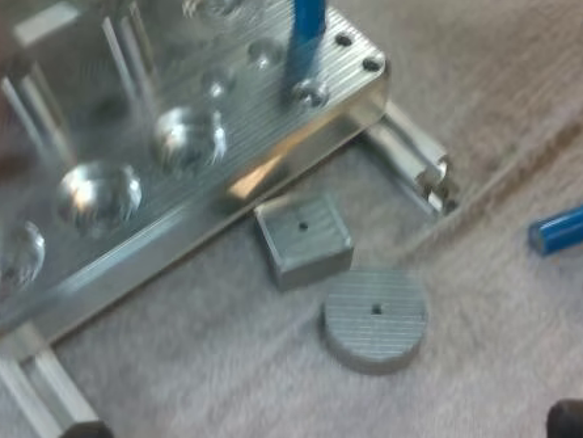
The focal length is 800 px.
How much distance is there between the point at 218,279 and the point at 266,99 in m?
0.098

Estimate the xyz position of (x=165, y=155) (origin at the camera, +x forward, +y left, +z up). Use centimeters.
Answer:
(39.4, 6.2, 3.1)

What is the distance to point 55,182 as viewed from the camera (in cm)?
38.8

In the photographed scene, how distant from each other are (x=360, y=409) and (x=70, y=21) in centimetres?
26.4

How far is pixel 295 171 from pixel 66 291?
0.432ft

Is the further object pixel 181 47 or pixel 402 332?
pixel 181 47

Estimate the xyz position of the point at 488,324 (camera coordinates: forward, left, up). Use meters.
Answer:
(0.406, -0.100, -0.054)

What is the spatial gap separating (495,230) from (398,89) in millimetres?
106

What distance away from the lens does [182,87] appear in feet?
1.351

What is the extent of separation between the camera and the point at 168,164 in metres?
0.391

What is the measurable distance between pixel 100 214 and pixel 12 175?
0.049 metres

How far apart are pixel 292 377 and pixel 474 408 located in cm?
8.9

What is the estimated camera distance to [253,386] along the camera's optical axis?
393mm

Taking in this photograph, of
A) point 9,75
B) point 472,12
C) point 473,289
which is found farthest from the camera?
point 472,12

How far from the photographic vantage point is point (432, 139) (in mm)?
461

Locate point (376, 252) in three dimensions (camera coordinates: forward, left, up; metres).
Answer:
(0.427, -0.046, -0.018)

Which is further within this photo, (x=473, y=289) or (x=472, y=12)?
(x=472, y=12)

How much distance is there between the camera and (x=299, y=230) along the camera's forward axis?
40.2cm

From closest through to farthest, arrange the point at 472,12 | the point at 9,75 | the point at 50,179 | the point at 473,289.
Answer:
the point at 9,75 → the point at 50,179 → the point at 473,289 → the point at 472,12

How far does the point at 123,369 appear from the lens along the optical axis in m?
0.400

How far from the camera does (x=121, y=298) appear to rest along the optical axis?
0.418 m

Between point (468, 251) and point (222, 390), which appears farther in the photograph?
point (468, 251)

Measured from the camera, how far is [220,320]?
1.347 ft
